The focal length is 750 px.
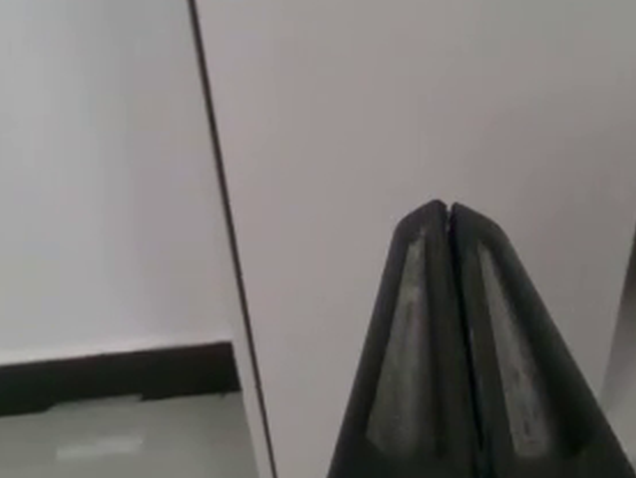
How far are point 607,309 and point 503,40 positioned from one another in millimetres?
200

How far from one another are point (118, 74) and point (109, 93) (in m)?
0.019

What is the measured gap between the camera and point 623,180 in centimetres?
42.3

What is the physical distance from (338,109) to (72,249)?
1.383 ft

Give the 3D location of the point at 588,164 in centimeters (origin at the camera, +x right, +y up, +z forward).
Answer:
(15.5, 4.3, 41.7)

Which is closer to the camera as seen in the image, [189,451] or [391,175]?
[391,175]

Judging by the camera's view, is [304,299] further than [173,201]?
No

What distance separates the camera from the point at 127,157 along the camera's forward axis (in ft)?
2.235

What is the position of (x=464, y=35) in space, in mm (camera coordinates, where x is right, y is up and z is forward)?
(74, 102, 374)

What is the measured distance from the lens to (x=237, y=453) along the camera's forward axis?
29.86 inches

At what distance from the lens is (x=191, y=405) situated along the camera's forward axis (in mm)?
818

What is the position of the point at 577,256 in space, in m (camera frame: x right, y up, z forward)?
(0.161, -0.010, 0.451)

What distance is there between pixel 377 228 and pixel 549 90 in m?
0.123

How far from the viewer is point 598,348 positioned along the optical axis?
491 mm

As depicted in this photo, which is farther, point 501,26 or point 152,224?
point 152,224

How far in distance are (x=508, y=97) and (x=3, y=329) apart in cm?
58.8

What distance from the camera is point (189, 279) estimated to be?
75.9 centimetres

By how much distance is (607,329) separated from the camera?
0.482 metres

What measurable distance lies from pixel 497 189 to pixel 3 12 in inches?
16.34

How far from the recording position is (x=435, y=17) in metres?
0.368

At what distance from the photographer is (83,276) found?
2.455 feet
